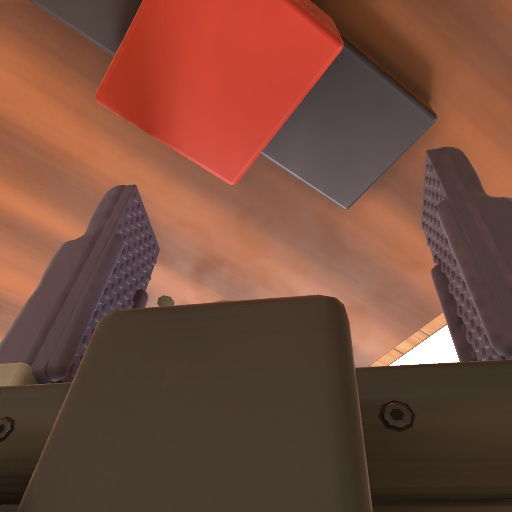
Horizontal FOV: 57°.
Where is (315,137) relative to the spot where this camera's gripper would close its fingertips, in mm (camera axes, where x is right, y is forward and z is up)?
(14, 19, 27)

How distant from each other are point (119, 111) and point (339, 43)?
0.07 meters

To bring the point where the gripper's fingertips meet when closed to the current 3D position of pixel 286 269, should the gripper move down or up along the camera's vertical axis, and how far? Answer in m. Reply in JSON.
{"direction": "down", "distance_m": 0.024}

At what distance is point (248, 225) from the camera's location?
0.708 ft

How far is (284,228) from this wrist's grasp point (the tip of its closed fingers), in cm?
6.0

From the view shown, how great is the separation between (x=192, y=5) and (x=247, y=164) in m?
0.05

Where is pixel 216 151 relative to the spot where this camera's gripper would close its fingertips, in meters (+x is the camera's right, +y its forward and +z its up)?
(-0.020, -0.009, 0.015)

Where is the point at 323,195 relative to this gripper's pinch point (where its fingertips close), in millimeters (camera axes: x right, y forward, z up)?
(19, 35, 7)

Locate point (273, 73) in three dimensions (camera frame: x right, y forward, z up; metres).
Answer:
(0.005, 0.133, 0.051)

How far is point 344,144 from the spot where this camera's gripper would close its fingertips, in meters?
0.04

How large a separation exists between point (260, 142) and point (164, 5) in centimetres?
4.5

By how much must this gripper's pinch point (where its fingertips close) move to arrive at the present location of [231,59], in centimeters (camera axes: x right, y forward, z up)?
(-1.5, -2.7, 3.7)

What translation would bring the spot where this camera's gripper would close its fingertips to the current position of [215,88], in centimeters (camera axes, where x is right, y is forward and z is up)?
(-2.0, -2.2, 3.1)

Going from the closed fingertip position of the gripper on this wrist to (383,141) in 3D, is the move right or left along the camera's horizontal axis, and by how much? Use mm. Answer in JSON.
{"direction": "right", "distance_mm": 39}

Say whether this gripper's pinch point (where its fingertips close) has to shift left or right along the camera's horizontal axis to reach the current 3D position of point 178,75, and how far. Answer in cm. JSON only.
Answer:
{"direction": "left", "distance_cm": 3.0}

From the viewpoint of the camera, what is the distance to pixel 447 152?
0.448 feet

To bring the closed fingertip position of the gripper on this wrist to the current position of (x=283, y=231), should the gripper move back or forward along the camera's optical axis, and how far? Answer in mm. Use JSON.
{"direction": "forward", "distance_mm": 60}

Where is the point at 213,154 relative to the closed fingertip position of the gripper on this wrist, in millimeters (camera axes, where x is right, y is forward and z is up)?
(-21, -9, 14)

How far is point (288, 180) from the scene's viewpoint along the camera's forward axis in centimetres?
20.1

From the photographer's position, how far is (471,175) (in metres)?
0.13
